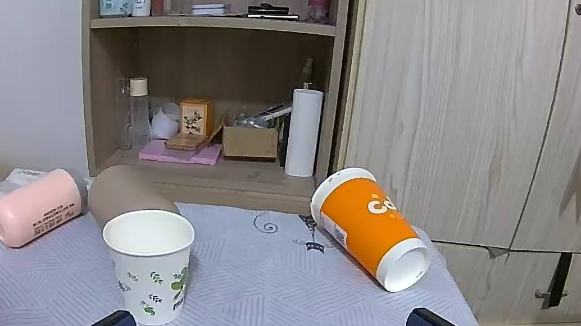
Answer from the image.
> Given that the paper cup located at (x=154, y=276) won't move, must the pink bottle go left or right to reach it?
Right
> The pink bottle remains still. In the picture, must the paper cup travel down or up to get to it?
Up
